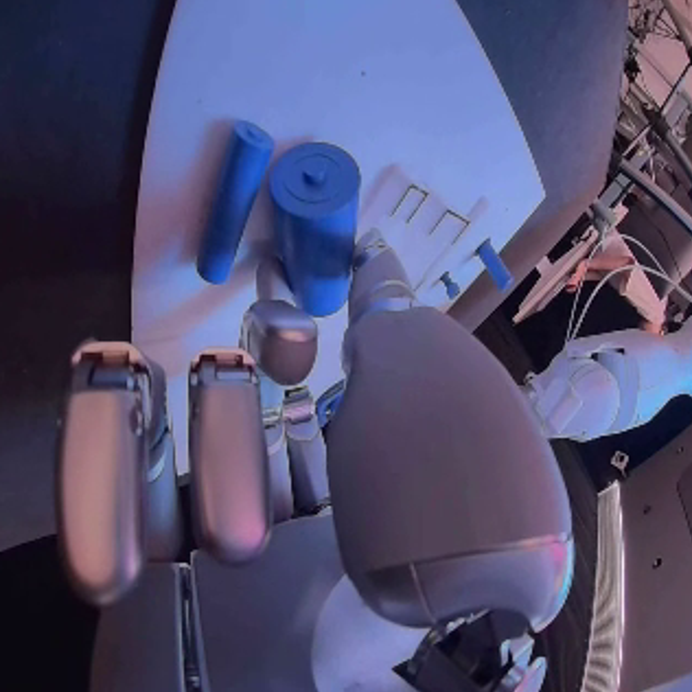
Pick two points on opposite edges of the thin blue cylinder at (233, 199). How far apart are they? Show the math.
Real size ≈ 5.0 cm
Edge pixels: (209, 280), (256, 127)
Size in the image = √((256 - 209)² + (280 - 127)²) = 160 px
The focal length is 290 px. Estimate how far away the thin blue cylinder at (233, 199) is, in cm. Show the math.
Distance from the camera = focal length · real size / size in the image = 290 · 5.0 / 160 = 9.1 cm
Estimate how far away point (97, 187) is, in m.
0.072
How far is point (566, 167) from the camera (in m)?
0.283
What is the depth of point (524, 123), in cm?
17.3
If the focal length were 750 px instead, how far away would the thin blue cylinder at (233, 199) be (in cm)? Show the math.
Distance from the camera = focal length · real size / size in the image = 750 · 5.0 / 160 = 23.4 cm
